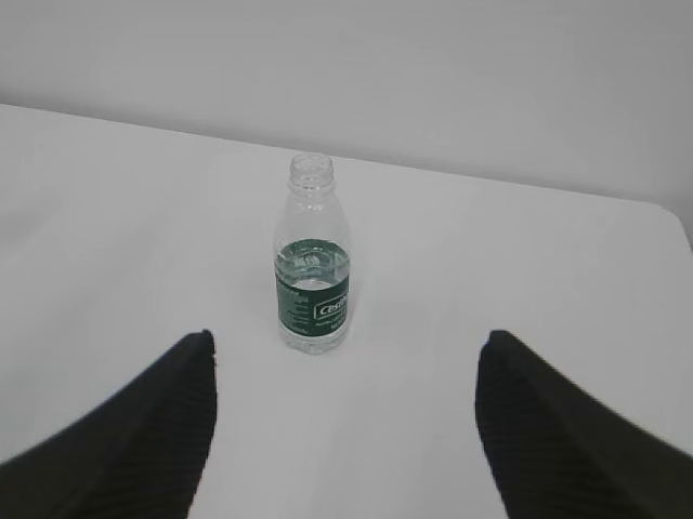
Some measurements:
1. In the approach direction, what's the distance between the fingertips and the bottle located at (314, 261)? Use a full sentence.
In the pointing direction, the distance still to close between the jaws and the bottle located at (314, 261) is 247mm.
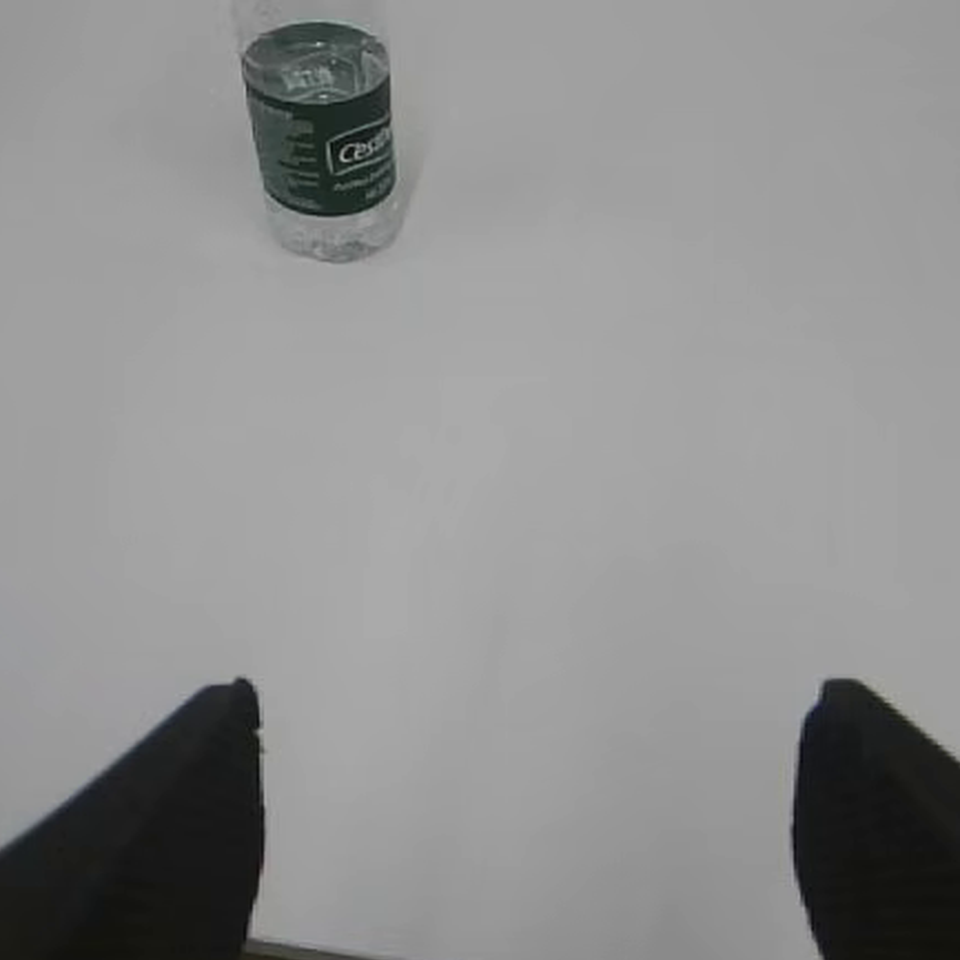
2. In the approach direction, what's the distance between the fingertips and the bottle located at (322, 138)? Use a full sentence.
In the pointing direction, the distance still to close between the jaws and the bottle located at (322, 138) is 359mm.
